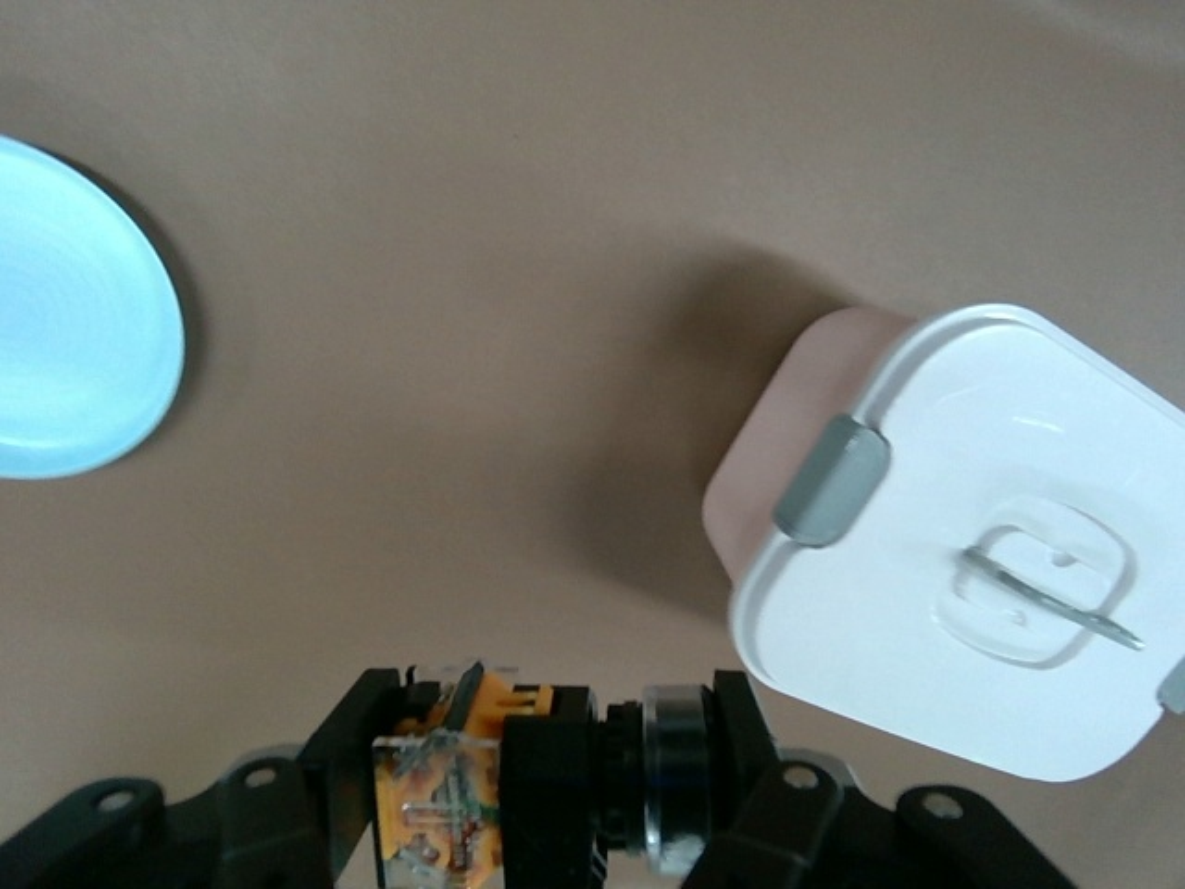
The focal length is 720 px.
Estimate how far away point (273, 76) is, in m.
0.38
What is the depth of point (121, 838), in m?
0.10
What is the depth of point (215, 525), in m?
0.46
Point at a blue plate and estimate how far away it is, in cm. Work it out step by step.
Pixel: (74, 334)
Edges: (92, 182), (92, 469)
Span in pixels = 469 - 182 = 287 px
Actual span ≈ 16.1 cm
Distance from the camera = focal length · actual span / span in pixels = 720 · 16.1 / 287 = 40.4 cm
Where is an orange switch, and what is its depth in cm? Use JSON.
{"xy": [439, 801], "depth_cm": 13.0}
